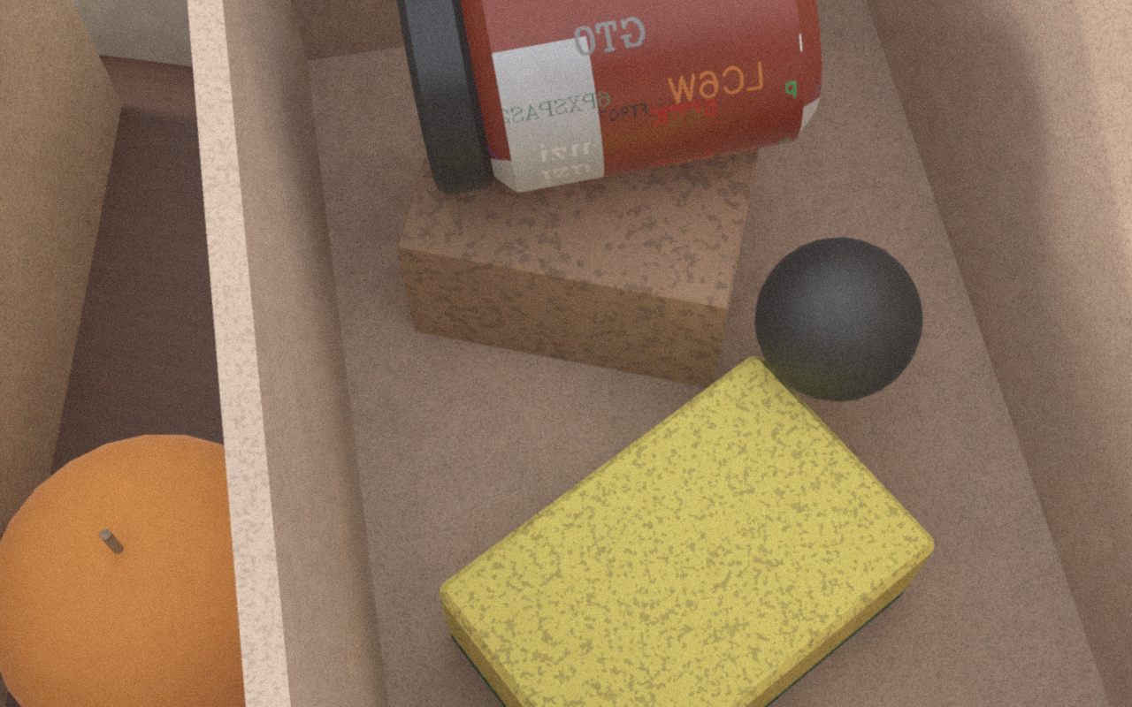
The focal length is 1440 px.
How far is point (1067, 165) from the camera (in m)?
0.35
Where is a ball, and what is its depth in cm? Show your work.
Location: (838, 319)
Endpoints: (770, 365), (907, 273)
Size in the image = sqrt((907 - 770)^2 + (365 - 273)^2) = 165 px
Actual size ≈ 4.1 cm
Depth = focal length * actual size / size in the image = 1440 * 4.1 / 165 = 35.8 cm
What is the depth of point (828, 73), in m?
0.47
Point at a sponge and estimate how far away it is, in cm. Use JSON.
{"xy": [691, 563], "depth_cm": 35.6}
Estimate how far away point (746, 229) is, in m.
0.44
